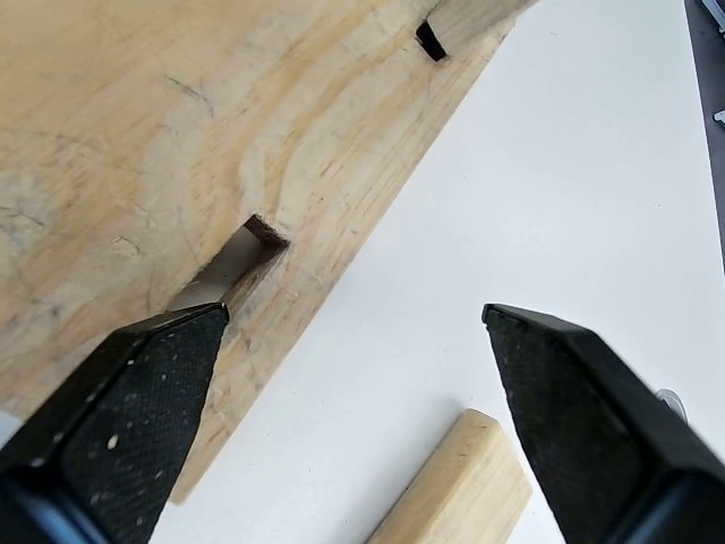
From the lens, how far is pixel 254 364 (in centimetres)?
10.7

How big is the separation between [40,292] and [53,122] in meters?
0.044

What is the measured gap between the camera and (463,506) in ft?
0.429

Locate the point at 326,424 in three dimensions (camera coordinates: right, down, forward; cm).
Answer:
(-1.1, 4.4, 11.7)

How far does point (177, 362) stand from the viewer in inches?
2.84

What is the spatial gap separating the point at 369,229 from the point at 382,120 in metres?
0.044

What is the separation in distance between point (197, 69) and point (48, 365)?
0.091 metres

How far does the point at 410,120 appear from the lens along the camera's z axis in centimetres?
14.0

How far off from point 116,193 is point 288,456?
0.091 meters

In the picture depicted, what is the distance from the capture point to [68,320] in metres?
0.085

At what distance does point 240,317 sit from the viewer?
0.350 ft

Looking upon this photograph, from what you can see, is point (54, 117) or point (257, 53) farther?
point (257, 53)

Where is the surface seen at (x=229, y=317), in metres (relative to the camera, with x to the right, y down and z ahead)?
(-0.036, 0.007, 0.096)

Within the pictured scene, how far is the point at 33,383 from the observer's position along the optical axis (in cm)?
8.2

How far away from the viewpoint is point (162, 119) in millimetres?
98

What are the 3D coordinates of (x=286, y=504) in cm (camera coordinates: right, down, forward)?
(-2.2, 6.6, 10.8)

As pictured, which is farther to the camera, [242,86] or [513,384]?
[242,86]

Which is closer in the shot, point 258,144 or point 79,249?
point 79,249

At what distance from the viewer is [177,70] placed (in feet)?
0.331

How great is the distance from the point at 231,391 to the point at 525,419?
0.080 m

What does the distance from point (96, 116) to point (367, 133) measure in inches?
3.31
